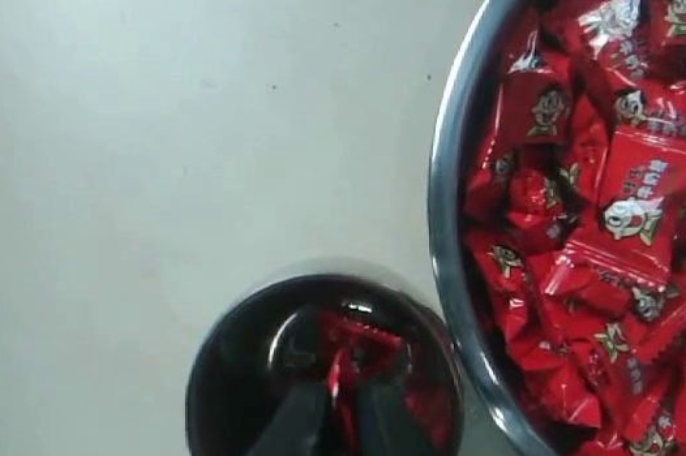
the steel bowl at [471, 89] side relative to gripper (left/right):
right
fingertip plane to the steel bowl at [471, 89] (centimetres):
9.7
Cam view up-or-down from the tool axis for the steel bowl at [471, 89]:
up
